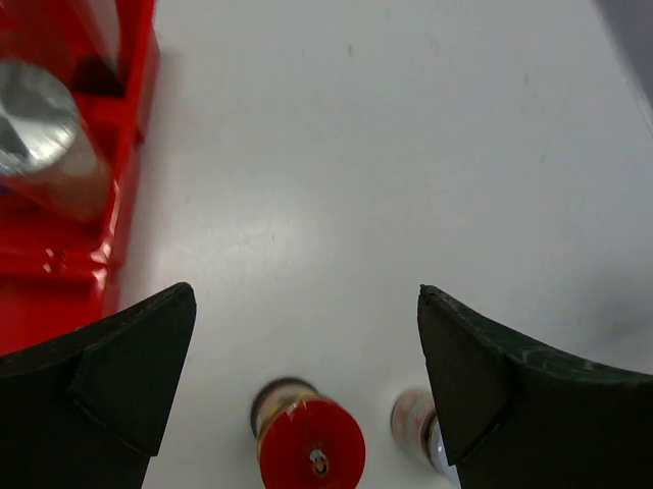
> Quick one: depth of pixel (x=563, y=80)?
Around 512 millimetres.
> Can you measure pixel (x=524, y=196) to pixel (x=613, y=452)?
Around 467 millimetres.
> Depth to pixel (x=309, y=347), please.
Around 380 millimetres.
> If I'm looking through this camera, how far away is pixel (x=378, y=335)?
Around 396 millimetres.
